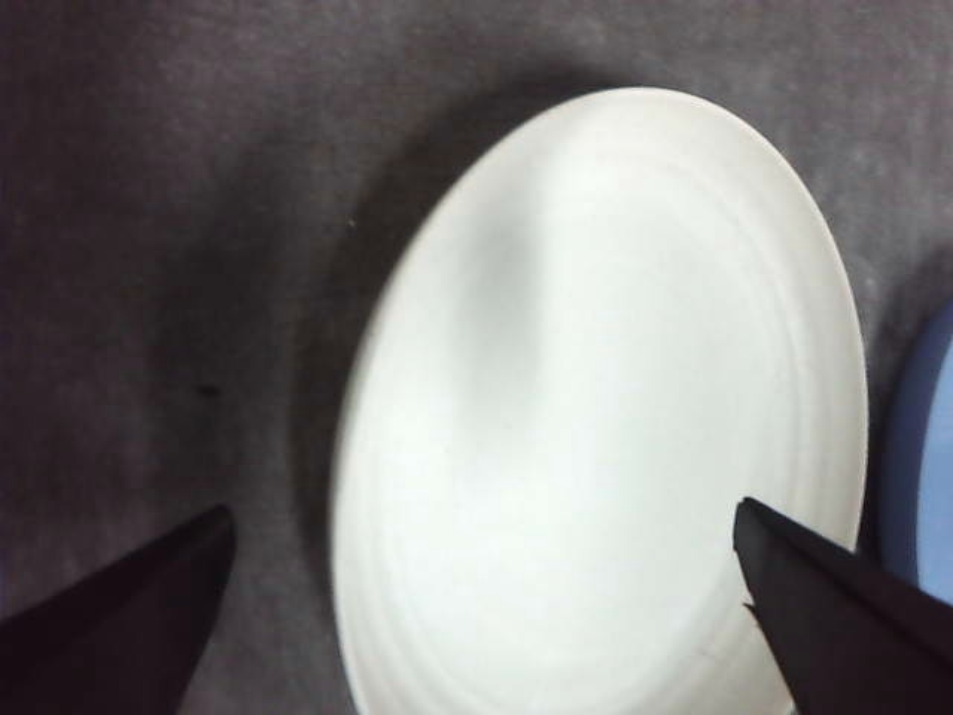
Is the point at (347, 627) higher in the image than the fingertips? No.
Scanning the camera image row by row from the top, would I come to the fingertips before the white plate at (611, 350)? No.
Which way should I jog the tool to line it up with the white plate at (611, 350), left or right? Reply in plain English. With the gripper as reference, the white plate at (611, 350) sits to the right.
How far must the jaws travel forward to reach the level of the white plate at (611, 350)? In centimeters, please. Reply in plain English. The remaining forward travel before the fingers are even with the white plate at (611, 350) is 9.1 cm.
